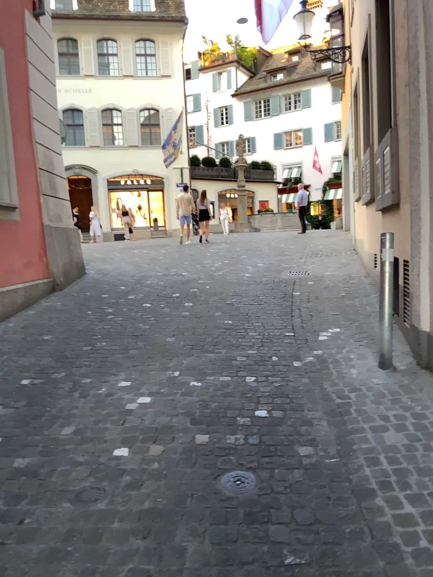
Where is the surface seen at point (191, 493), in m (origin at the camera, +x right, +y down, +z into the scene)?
(-0.12, 1.04, 2.35)

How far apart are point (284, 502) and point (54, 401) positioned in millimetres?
1931

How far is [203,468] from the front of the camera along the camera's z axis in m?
2.55

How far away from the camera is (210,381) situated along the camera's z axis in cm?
370

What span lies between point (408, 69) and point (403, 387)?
2.44m

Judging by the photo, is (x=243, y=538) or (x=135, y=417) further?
(x=135, y=417)

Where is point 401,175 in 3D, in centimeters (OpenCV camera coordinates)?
(166, -95, 429)

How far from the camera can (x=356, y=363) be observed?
3.89m

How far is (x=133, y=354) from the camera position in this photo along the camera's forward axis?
14.4 ft

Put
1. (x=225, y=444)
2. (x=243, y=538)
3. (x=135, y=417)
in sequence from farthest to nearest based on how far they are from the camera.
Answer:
(x=135, y=417) > (x=225, y=444) > (x=243, y=538)

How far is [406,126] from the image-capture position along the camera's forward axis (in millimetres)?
4008

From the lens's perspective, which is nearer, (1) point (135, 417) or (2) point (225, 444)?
(2) point (225, 444)

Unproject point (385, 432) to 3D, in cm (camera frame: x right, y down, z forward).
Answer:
(99, 88, 280)

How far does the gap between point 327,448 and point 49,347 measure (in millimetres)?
3045

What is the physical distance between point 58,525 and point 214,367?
1.99m

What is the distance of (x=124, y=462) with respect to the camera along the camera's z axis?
2.64m

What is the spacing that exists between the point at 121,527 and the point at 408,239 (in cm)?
320

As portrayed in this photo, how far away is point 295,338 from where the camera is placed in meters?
4.63

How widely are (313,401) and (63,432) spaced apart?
165 centimetres

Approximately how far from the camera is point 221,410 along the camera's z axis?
321 centimetres

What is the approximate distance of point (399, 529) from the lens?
204 cm

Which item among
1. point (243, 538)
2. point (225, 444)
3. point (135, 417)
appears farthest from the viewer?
point (135, 417)
